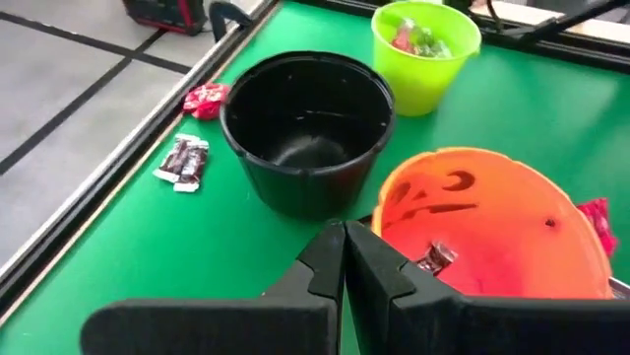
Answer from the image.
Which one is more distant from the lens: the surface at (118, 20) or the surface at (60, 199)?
surface at (118, 20)
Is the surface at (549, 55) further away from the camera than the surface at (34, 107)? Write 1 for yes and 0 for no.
0
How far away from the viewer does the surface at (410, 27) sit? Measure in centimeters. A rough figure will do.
46
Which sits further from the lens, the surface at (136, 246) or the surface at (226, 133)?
surface at (136, 246)
